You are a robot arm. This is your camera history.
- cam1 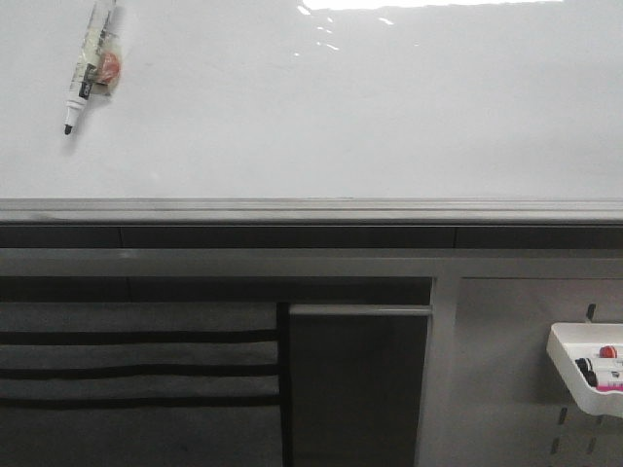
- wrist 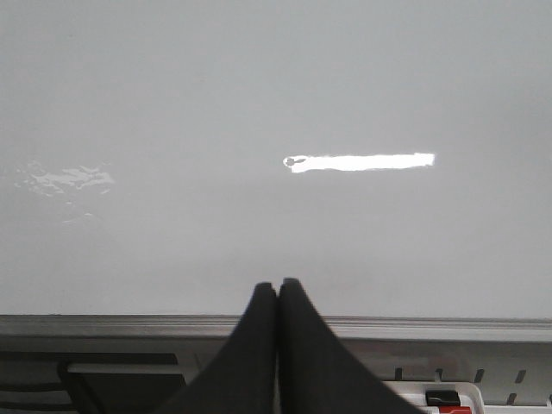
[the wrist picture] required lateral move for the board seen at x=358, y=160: right
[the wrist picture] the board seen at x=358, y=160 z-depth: 341 mm
